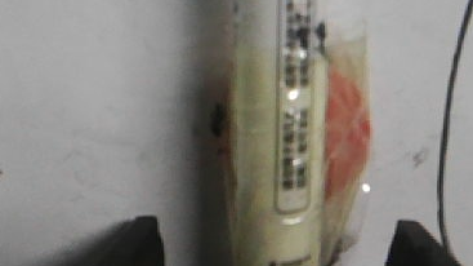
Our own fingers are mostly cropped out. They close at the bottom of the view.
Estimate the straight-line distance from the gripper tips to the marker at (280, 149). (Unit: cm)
I estimate 2.9 centimetres.
